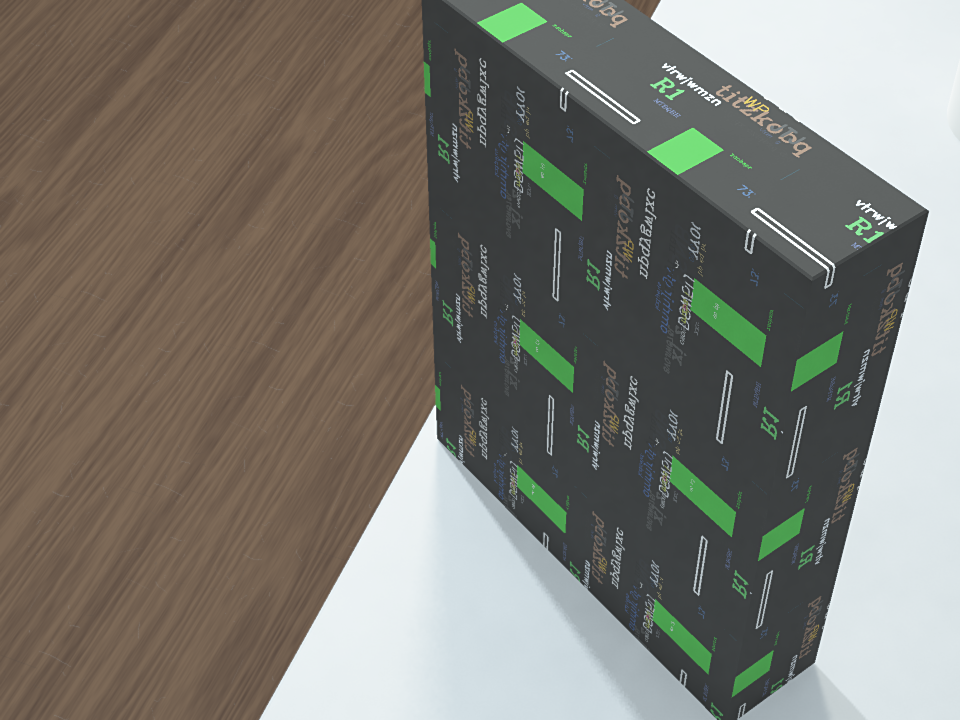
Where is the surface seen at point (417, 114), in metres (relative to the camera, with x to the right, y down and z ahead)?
(-0.091, -0.359, 2.443)

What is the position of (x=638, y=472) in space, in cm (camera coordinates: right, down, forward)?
(6.4, 4.5, 67.1)

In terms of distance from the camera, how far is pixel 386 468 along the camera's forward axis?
6.494 ft

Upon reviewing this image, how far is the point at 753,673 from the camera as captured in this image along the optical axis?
0.694 metres

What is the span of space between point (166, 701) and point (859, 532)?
113.5 centimetres

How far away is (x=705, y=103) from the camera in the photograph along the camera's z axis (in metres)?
0.582

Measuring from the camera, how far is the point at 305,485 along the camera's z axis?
1.962 m

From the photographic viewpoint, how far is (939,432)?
0.828 metres

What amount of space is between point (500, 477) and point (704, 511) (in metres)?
0.161

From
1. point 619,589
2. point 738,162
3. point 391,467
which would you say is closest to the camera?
point 738,162

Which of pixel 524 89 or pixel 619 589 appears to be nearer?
pixel 524 89

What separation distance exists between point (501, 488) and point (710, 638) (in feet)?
0.471

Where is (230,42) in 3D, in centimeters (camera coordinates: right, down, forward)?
(-38.3, -48.8, 256.7)

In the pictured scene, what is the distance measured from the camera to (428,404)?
204.9 centimetres

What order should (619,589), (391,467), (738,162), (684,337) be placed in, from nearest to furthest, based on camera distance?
1. (738,162)
2. (684,337)
3. (619,589)
4. (391,467)

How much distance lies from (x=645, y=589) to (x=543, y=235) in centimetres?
16.8

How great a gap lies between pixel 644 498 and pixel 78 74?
201.4 cm

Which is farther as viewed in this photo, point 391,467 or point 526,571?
point 391,467

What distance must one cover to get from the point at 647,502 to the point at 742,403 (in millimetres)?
103

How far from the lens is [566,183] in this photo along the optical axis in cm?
61.4

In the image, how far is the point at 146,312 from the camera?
7.093 feet

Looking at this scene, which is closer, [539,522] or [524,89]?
[524,89]

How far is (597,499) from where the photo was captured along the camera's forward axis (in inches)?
28.03
